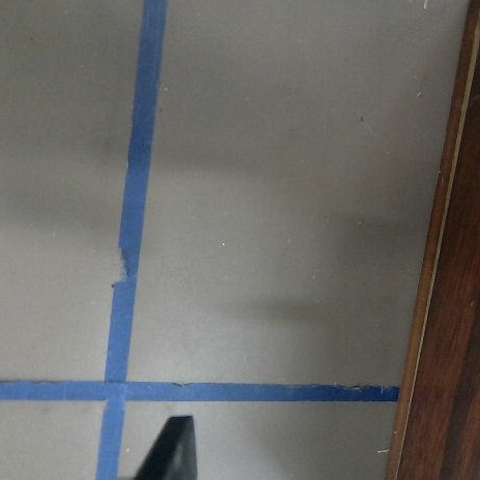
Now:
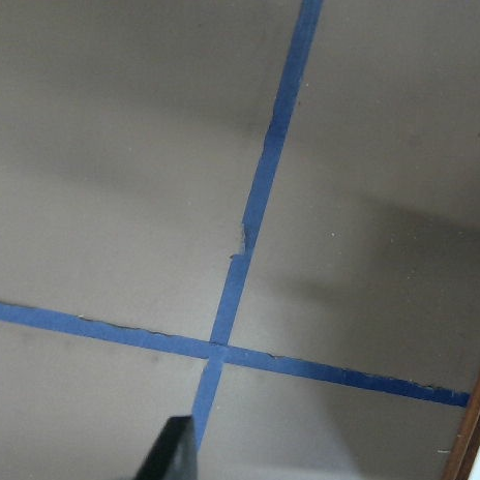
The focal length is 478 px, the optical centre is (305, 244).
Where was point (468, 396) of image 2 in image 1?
[397, 390]
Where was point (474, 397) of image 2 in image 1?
[403, 390]
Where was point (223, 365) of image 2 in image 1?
[126, 404]
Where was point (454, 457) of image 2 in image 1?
[394, 455]
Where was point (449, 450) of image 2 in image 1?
[388, 449]
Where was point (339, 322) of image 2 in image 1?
[247, 336]
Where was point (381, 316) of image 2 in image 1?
[291, 322]
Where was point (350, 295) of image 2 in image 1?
[253, 305]
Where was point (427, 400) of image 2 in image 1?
[357, 401]
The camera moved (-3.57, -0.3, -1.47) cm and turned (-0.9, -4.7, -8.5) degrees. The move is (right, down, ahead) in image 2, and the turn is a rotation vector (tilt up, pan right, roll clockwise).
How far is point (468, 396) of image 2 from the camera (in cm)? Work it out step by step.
In image 1: (397, 390)
Lens distortion: small
Without the rotation = (397, 390) rotated by (0.9, 4.7, 8.5) degrees = (415, 399)
Shift in x = 415 − 468 = -53 px
Pixels from centre = 415 − 305 = 110 px
Depth = (focal length × move right − pixels from centre × move ahead) / shift = (478 × (-3.57) − 110 × (-1.47)) / (-53) = (-1706.46 − (-161.7)) / (-53) = -1544.76 / (-53) = 29.1 cm
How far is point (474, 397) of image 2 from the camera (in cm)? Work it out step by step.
In image 1: (403, 390)
Lens distortion: small
Without the rotation = (403, 390) rotated by (0.9, 4.7, 8.5) degrees = (421, 400)
Shift in x = 421 − 474 = -53 px
Pixels from centre = 421 − 305 = 116 px
Depth = (focal length × move right − pixels from centre × move ahead) / shift = (478 × (-3.57) − 116 × (-1.47)) / (-53) = (-1706.46 − (-170.52)) / (-53) = -1535.94 / (-53) = 29.0 cm
